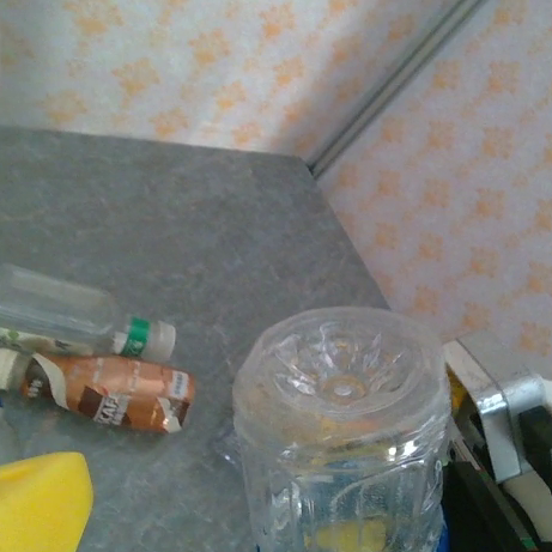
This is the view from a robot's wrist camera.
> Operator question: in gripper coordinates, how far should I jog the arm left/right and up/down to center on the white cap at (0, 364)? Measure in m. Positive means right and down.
-0.253, 0.144
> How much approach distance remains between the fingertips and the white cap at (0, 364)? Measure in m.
0.234
